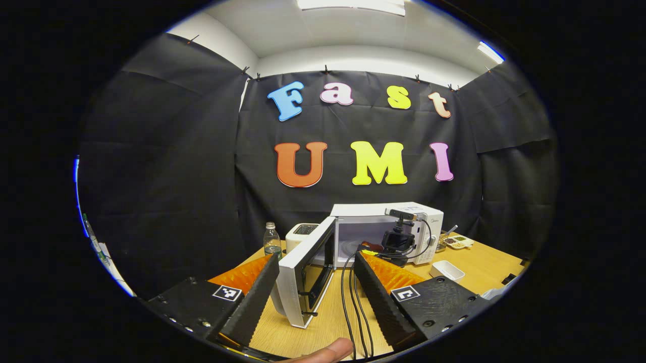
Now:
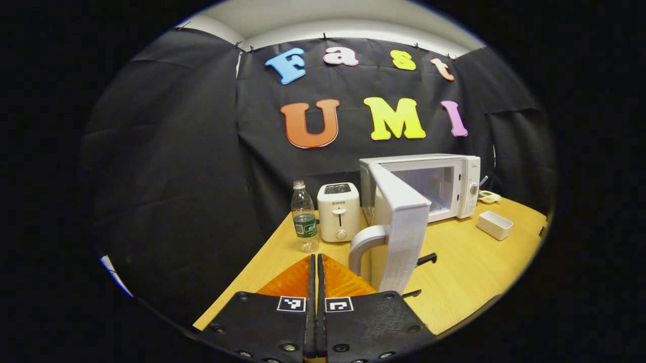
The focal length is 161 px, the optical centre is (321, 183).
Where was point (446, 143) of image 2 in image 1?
[428, 188]
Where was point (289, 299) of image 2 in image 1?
[227, 289]
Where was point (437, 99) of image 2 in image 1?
[427, 140]
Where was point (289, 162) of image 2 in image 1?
[277, 197]
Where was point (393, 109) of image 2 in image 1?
[378, 154]
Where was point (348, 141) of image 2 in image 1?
[331, 183]
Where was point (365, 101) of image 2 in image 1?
[352, 145]
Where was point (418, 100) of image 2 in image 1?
[406, 143]
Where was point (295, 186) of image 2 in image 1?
[267, 226]
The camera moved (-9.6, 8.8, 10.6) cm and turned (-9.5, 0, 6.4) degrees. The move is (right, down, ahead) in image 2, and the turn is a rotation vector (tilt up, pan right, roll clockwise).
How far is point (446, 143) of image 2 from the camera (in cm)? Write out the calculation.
Match in image 1: (428, 188)
Lens distortion: too large to triangulate
Depth ≈ 74.1 cm
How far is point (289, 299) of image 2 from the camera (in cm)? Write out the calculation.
Match in image 1: (227, 289)
Lens distortion: too large to triangulate
Depth ≈ 6.2 cm
